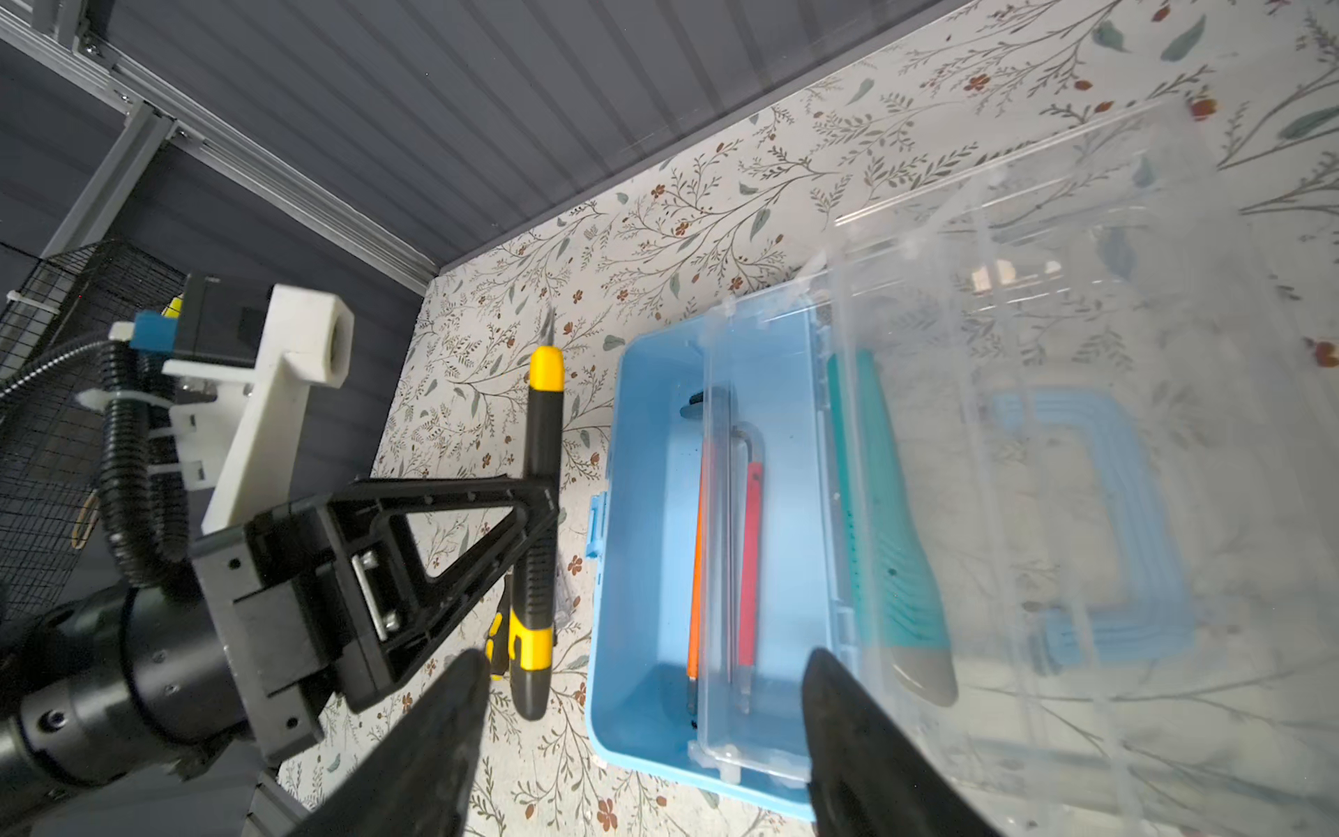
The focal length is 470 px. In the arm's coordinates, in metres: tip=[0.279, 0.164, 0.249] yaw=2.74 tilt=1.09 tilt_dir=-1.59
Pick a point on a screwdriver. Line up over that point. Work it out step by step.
Screwdriver: pixel (532, 573)
Where the gripper would land: (882, 677)
Offset right in the image: about -0.087 m
Offset up in the image: about 0.035 m
Image right, in the arm's axes = (cos(yaw), sin(yaw)) = (cos(2.74), sin(2.74)) = (-0.920, 0.391)
Image up, in the arm's axes = (-sin(yaw), cos(yaw)) = (-0.391, -0.920)
Move = offset right * image right + offset up * image up = -0.087 * (-0.920, 0.391) + 0.035 * (-0.391, -0.920) = (0.066, -0.066) m
Goal = tip + move = (0.279, 0.164) + (0.066, -0.066) = (0.345, 0.098) m
Length of the move = sqrt(0.066^2 + (-0.066)^2) = 0.093 m
Lined up before moving (within 0.02 m)? 0.093 >= 0.02, so no
